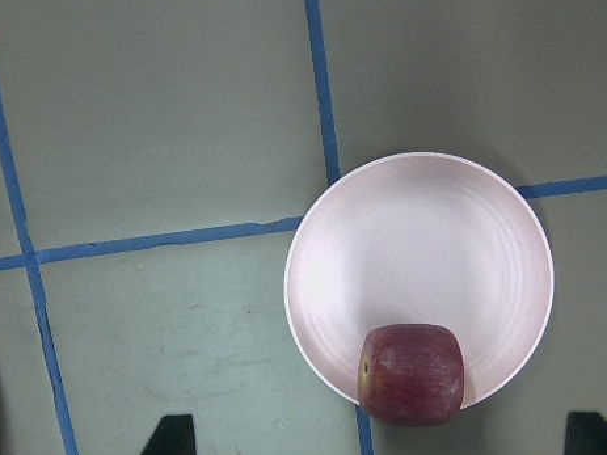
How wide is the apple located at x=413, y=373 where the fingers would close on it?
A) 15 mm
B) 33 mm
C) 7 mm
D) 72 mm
D)
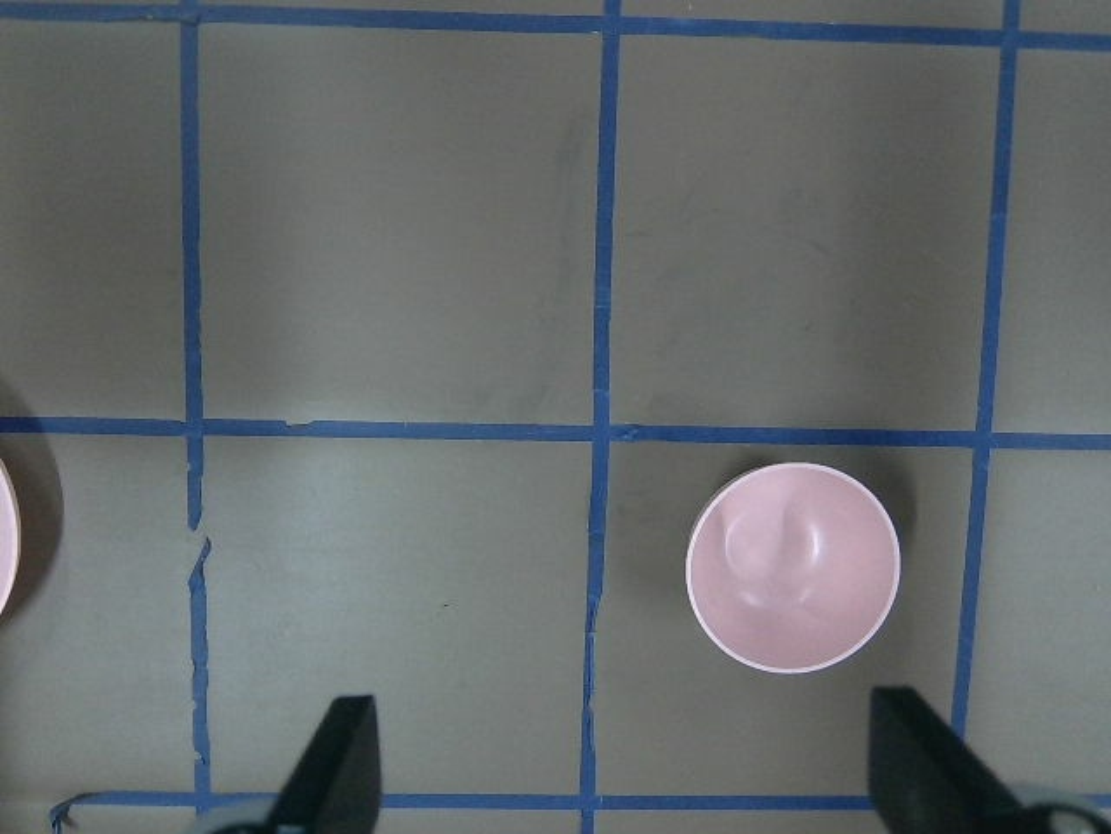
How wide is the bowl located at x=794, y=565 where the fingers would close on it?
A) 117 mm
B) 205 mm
A)
